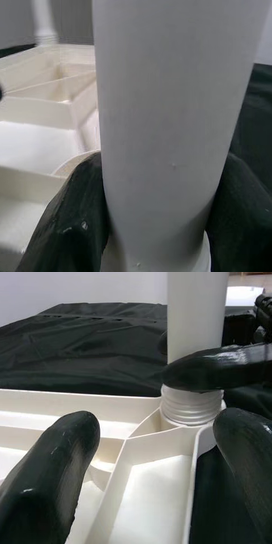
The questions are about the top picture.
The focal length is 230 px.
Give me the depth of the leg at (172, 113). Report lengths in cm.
~5.2 cm
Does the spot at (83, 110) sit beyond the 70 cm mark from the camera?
nope
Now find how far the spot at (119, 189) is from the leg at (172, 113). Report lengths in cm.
~2.5 cm
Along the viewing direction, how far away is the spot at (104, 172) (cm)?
~6.5 cm
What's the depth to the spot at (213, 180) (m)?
~0.061 m
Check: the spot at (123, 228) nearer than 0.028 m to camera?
nope
